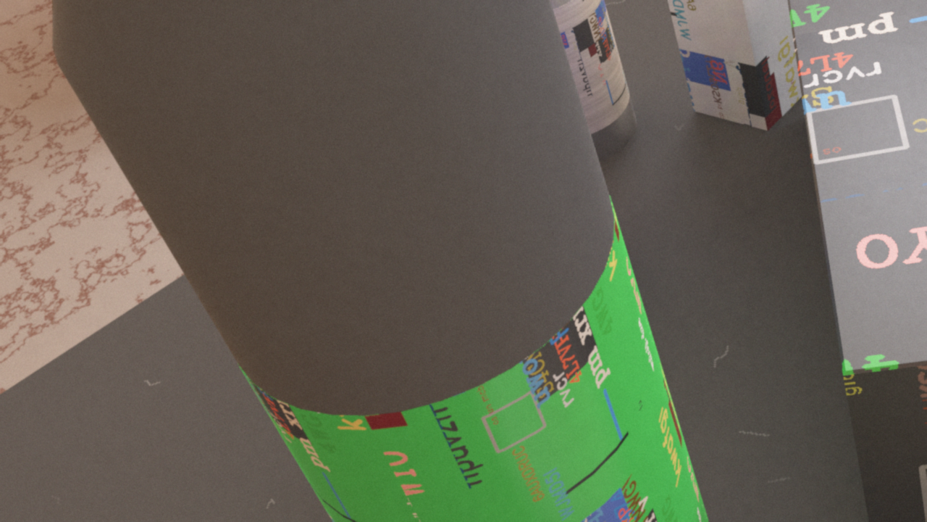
viewer distance to the spot at pixel (270,347) (mm): 245
viewer distance to the spot at pixel (371,463) (mm): 261
the spot at pixel (849,261) vs the spot at pixel (830,64) nearer camera: spot at pixel (849,261)
